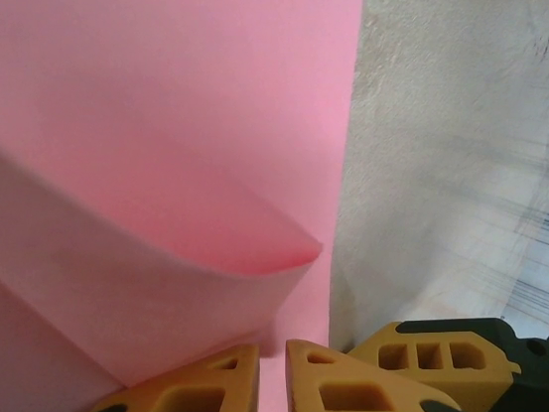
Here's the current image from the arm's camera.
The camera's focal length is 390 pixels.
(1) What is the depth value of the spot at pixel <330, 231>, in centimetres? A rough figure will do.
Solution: That's 10 centimetres.
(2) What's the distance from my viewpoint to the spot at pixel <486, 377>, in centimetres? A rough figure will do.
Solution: That's 12 centimetres.
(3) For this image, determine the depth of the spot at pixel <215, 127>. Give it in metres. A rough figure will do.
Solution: The depth is 0.06 metres.
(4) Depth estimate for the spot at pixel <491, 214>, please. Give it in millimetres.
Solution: Depth: 255 millimetres.
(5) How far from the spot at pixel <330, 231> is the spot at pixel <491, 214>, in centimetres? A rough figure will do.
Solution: approx 20 centimetres
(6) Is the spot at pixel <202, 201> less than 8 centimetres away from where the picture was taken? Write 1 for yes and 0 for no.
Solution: 1
